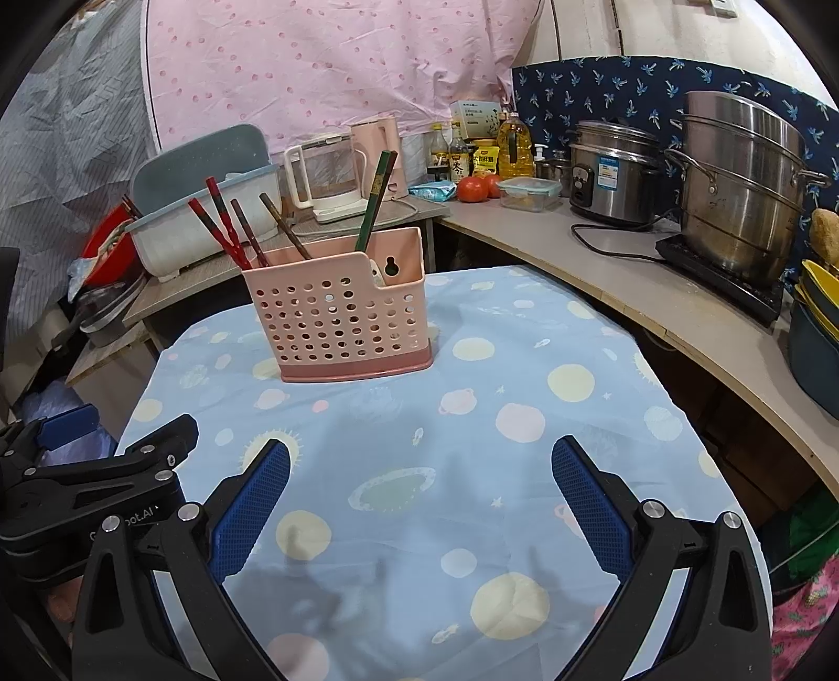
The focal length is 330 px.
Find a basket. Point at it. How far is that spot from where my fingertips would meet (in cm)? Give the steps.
Where the fingertips would meet: at (424, 442), depth ≈ 12.9 cm
Basket: at (330, 325), depth ≈ 32.8 cm
Forward = object depth - fingertip depth = 32.8 - 12.9 = 19.9 cm
Right of the fingertips ≈ -9.6 cm
Down from the fingertips ≈ -6.5 cm
Straight-line distance = √(forward² + right² + down²) = √(19.9² + (-9.6)² + (-6.5)²) = 23.0 cm
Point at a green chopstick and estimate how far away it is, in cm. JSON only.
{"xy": [388, 157], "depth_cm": 22.5}
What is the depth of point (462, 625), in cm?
15.7
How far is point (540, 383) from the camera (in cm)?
33.1
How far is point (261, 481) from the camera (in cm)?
8.6
